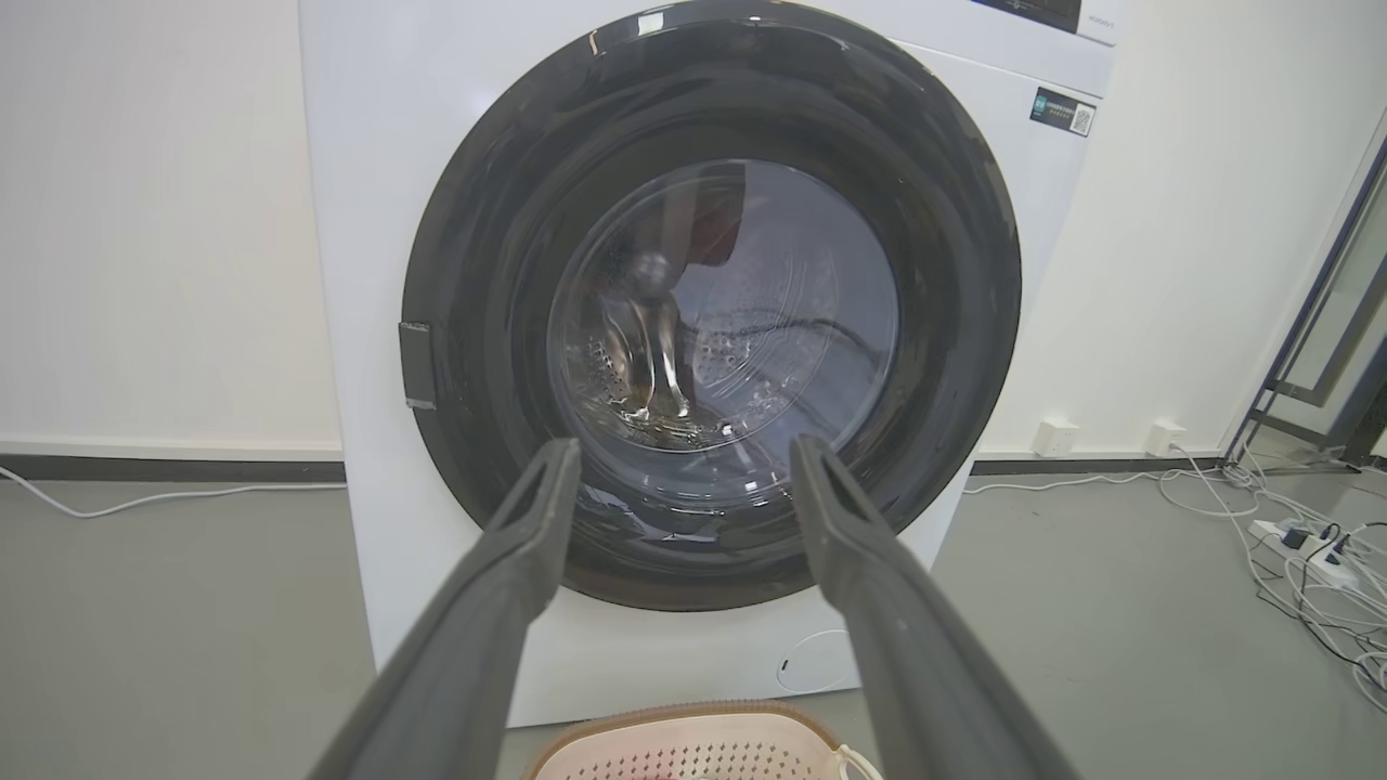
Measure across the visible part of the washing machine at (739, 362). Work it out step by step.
Actual size ~ 53.6 cm
Edge pixels: (334, 362), (1008, 362)
Apparent size = 1008 - 334 = 674 px
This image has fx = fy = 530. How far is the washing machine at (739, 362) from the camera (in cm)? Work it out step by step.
Depth = focal length * actual size / apparent size = 530 * 53.6 / 674 = 42.1 cm
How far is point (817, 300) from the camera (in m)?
0.454
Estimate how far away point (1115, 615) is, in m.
0.805
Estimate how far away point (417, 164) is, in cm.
34.1
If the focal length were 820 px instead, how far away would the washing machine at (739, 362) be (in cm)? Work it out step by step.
Depth = focal length * actual size / apparent size = 820 * 53.6 / 674 = 65.2 cm
